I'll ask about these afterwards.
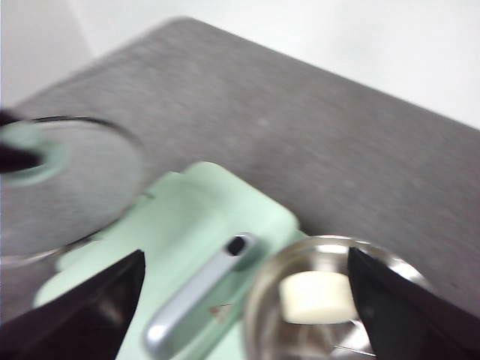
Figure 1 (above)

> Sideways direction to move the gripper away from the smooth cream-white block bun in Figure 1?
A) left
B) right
A)
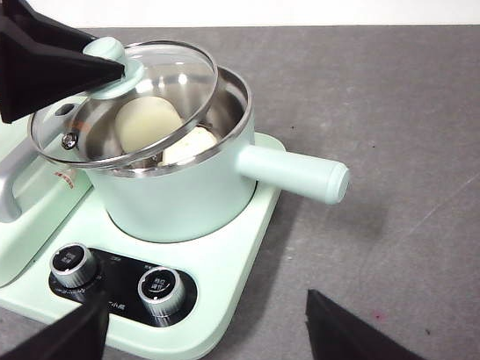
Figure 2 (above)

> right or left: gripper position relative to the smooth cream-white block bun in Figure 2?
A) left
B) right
B)
